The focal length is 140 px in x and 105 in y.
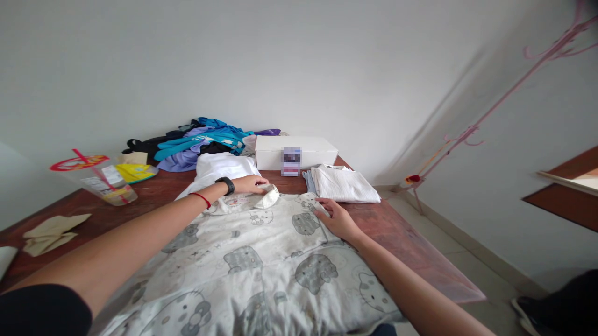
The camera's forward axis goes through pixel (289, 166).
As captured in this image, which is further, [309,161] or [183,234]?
[309,161]

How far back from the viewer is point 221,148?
2.119 feet

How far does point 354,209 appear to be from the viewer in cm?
45.5

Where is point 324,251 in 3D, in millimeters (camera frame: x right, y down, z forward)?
(79, 254, 324)

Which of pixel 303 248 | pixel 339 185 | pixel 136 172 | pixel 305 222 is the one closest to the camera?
pixel 303 248

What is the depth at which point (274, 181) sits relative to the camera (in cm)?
55.8

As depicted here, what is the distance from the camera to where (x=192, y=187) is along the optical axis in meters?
0.450

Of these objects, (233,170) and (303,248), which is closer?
(303,248)

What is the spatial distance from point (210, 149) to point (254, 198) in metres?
0.355

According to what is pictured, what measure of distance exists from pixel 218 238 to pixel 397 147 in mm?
1496

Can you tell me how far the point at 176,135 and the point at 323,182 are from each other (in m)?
0.776

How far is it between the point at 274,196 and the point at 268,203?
3.1cm

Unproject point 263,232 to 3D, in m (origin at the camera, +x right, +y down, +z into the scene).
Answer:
(-0.062, 0.207, 0.341)

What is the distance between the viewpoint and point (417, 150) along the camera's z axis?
1273 mm

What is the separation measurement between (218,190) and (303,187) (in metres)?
0.290

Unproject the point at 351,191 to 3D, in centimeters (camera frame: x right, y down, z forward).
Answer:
(19.1, 10.5, 44.8)

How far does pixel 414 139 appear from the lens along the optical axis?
1202 millimetres

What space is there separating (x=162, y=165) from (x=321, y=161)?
0.662 metres

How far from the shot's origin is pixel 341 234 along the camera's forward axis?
1.087 ft

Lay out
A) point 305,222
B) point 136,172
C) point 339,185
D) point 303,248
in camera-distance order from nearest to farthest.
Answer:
point 303,248 → point 305,222 → point 339,185 → point 136,172

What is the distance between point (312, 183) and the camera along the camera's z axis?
511 millimetres

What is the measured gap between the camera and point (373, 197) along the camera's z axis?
0.434m

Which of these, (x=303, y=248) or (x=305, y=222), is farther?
(x=305, y=222)
